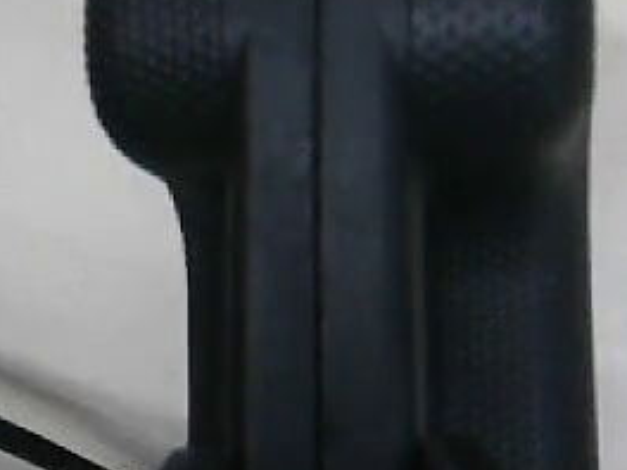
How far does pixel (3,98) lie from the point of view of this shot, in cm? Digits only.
34.7
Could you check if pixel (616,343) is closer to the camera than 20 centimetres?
No
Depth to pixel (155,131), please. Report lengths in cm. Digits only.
12.7
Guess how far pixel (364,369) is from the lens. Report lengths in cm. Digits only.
11.4
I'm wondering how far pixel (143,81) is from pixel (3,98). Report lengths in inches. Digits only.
9.3
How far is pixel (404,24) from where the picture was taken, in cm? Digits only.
11.9
